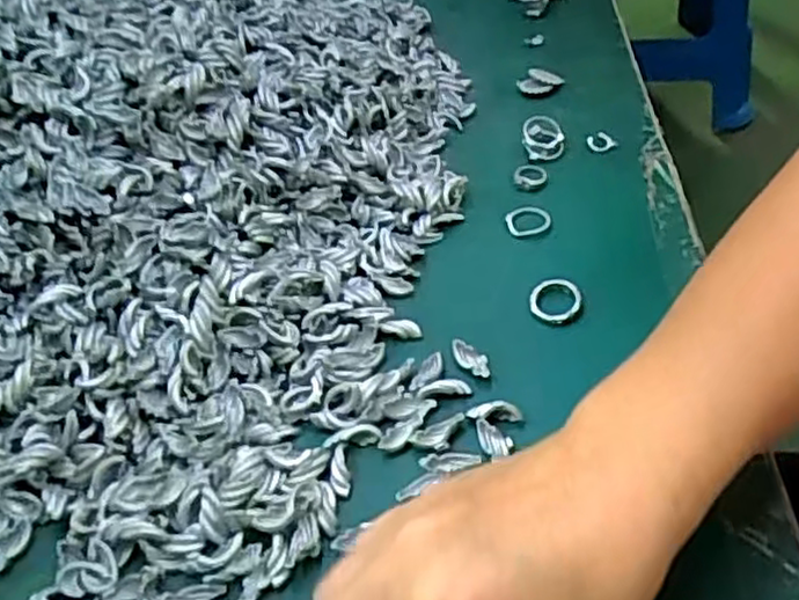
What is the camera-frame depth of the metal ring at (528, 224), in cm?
42.9
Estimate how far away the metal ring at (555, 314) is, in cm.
39.3
